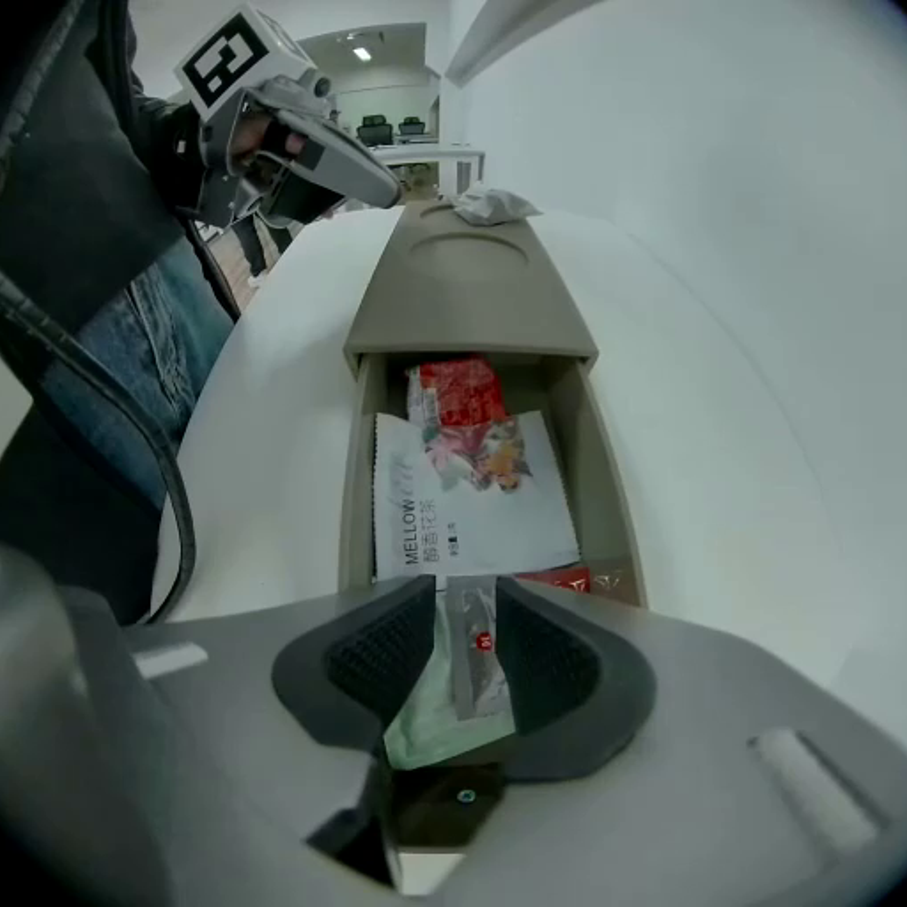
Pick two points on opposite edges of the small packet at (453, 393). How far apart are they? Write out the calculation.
Actual size: about 5.4 cm
Edge pixels: (408, 400), (499, 387)
Apparent size = sqrt((499 - 408)^2 + (400 - 387)^2) = 92 px
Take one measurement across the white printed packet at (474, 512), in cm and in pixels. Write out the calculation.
Actual size: about 7.2 cm
Edge pixels: (472, 426), (477, 574)
Apparent size = sqrt((477 - 472)^2 + (574 - 426)^2) = 148 px
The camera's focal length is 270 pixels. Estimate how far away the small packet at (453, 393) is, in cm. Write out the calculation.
Distance = focal length * actual size / apparent size = 270 * 5.4 / 92 = 15.8 cm
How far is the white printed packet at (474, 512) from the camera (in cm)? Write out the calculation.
Distance = focal length * actual size / apparent size = 270 * 7.2 / 148 = 13.1 cm
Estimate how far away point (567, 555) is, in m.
0.124
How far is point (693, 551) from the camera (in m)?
0.136
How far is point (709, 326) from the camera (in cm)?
25.9
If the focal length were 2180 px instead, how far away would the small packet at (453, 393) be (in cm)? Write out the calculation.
Distance = focal length * actual size / apparent size = 2180 * 5.4 / 92 = 128.0 cm
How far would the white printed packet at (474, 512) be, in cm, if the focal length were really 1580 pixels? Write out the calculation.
Distance = focal length * actual size / apparent size = 1580 * 7.2 / 148 = 76.9 cm
